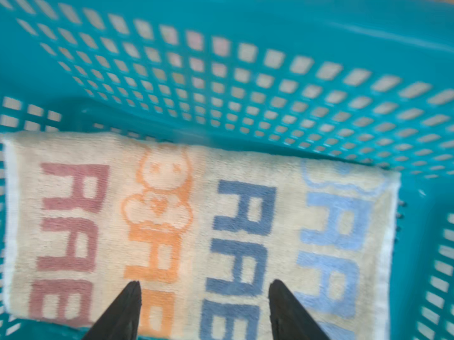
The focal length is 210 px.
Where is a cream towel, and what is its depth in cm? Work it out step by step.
Position in the image: (204, 222)
Edge pixels: (7, 223), (389, 270)
Apparent span = √((389 − 7)² + (270 − 223)²) = 385 px
Actual span ≈ 25.4 cm
Depth = focal length × actual span / apparent span = 210 × 25.4 / 385 = 13.9 cm
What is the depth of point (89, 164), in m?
0.149
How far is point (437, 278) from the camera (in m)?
0.143
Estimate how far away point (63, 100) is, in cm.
15.7
